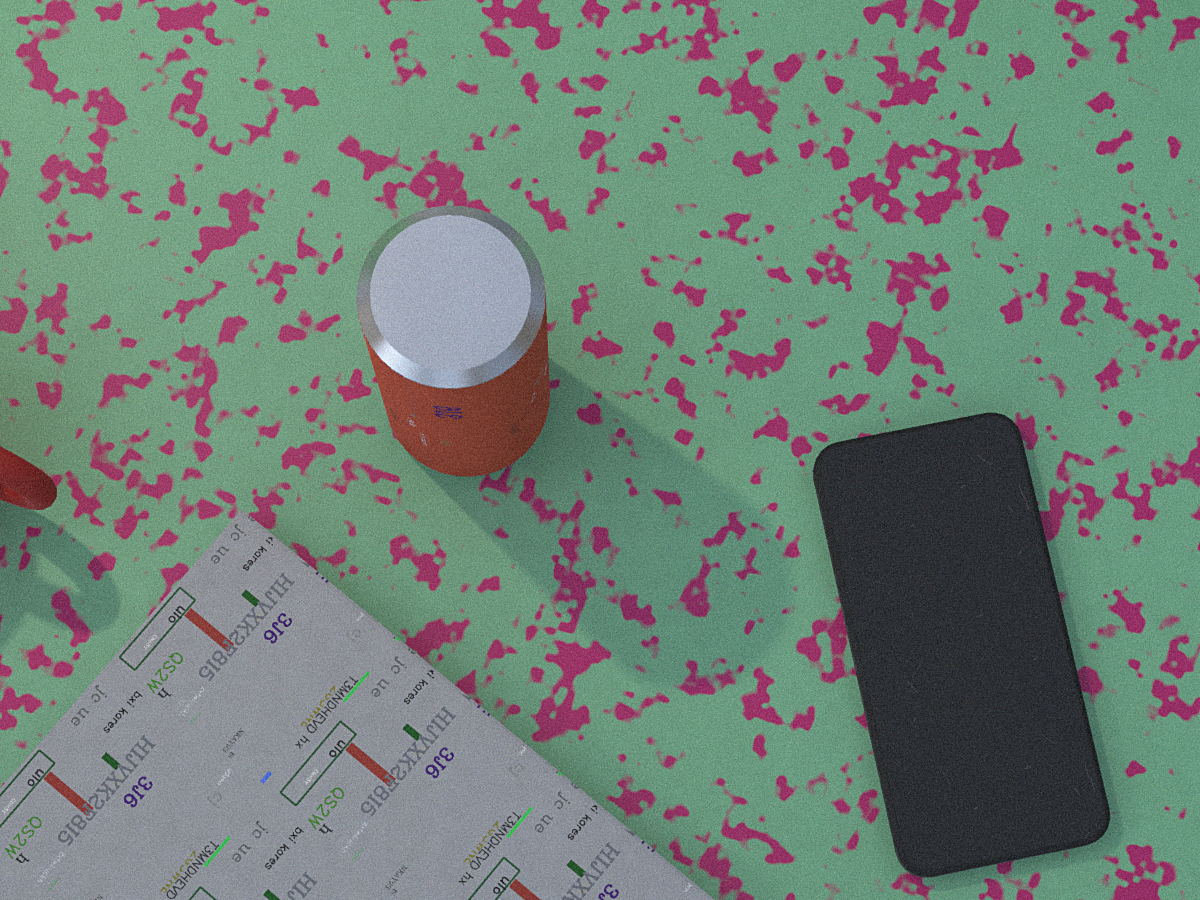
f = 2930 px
depth to the phone at (x=960, y=645) = 926 mm
further back: the can at (x=457, y=338) or pixel (x=814, y=319) = Pixel (x=814, y=319)
depth of pixel (x=797, y=379) = 951 mm
pixel (x=1089, y=737) camera distance = 920 mm
